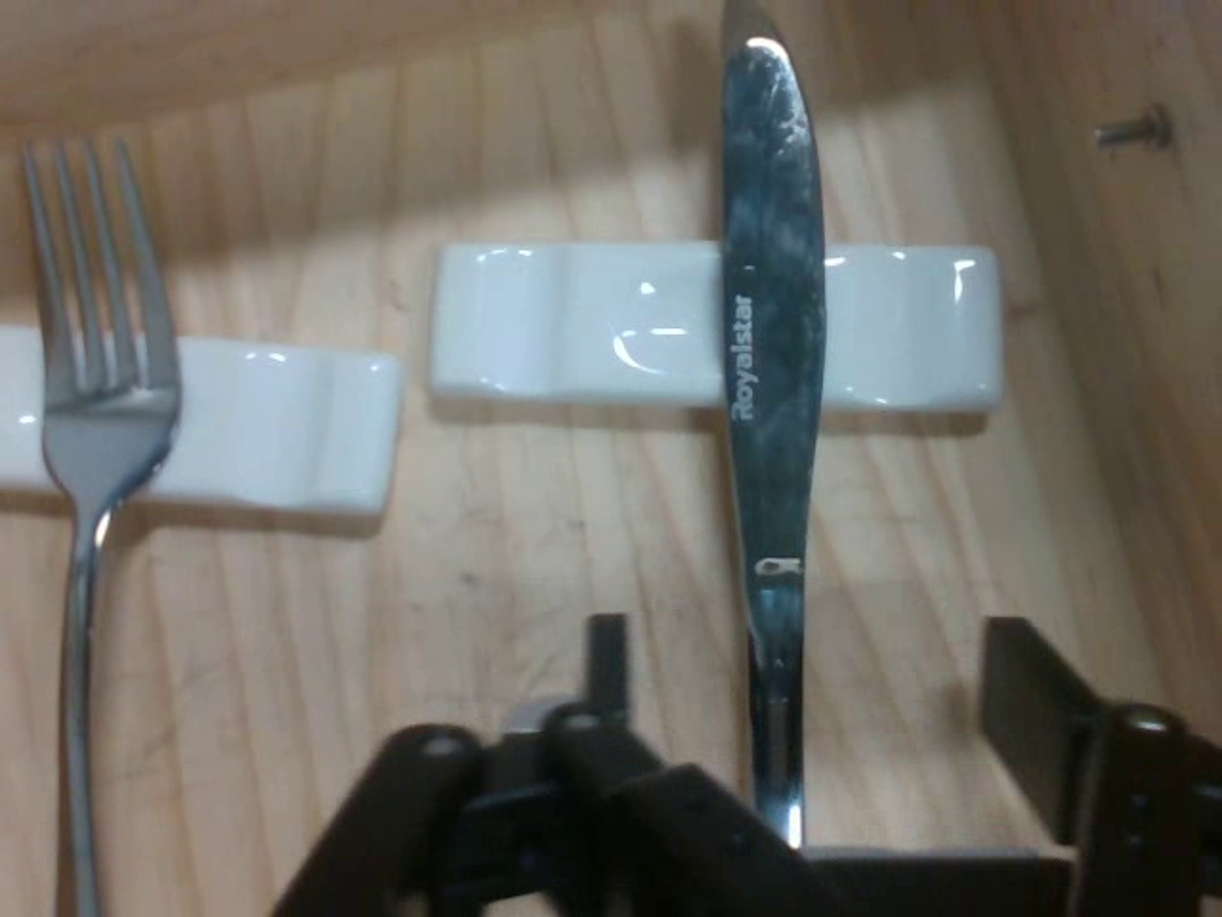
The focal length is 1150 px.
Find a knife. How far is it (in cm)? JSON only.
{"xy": [774, 314], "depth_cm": 22.8}
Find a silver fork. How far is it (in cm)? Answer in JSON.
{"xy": [107, 411], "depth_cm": 23.4}
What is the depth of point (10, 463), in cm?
23.7
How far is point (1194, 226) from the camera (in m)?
0.20
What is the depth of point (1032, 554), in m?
0.23
